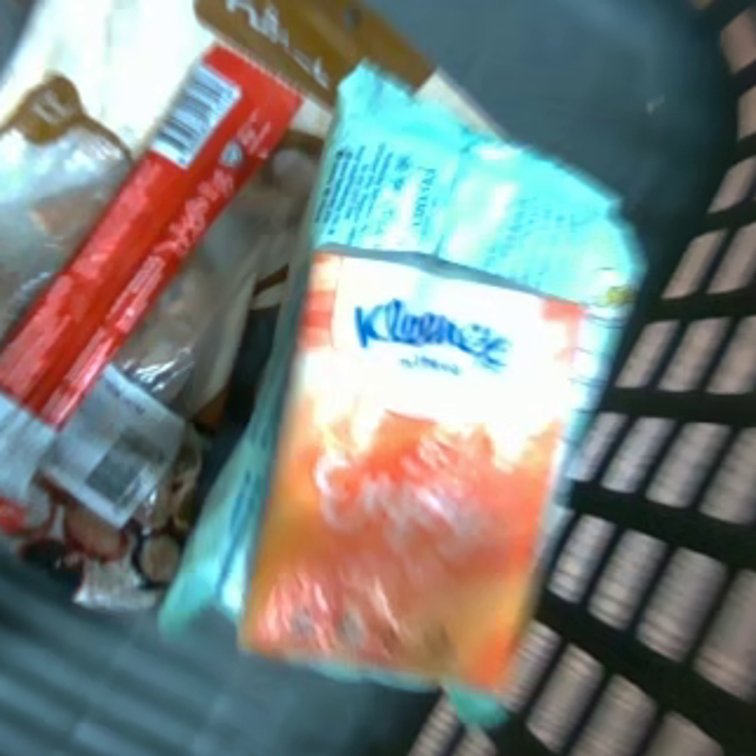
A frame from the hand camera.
Q1. If a spotlight sweeping sideways lit the pale green packet seen at (430, 191) first and then the barcode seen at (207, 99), which way was it moving, right or left?
[1] left
[2] right
A1. 1

Q2. Cropping away the half of the image with the barcode, which half would be kept, left or right?
[1] right
[2] left
A2. 1

Q3. If the camera focused exactly on the barcode, would the pale green packet seen at (430, 191) be blurred because it lies in front of the focus or behind the focus?
[1] behind the focus
[2] in front of the focus
A3. 2

Q4. A robot must reject the incorrect claim about distance to the camera. Which does it reject: the barcode is nearer or the pale green packet seen at (430, 191) is nearer?
[1] the pale green packet is nearer
[2] the barcode is nearer
A4. 2

